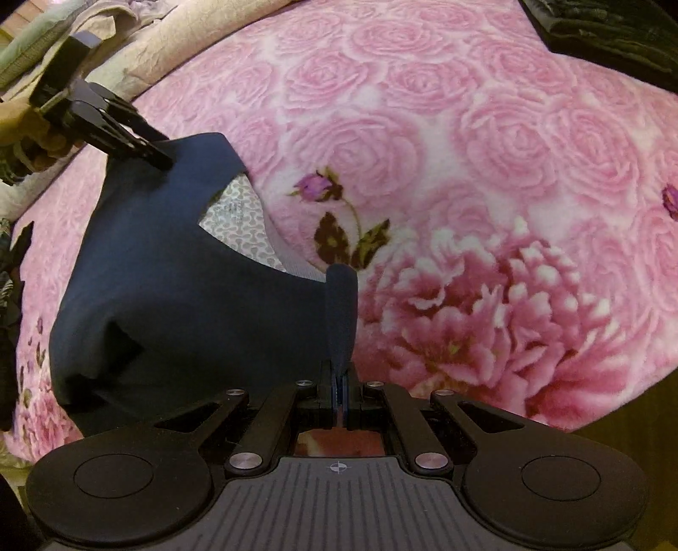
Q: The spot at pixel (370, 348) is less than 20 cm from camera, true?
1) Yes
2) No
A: 2
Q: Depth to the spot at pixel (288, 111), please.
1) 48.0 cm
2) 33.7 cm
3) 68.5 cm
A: 2
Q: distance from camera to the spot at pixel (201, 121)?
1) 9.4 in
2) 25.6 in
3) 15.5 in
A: 3
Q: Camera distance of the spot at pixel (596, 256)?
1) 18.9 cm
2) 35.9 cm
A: 1
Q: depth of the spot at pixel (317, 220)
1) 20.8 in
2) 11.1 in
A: 2
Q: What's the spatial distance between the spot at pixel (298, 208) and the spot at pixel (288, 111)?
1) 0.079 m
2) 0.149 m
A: 2
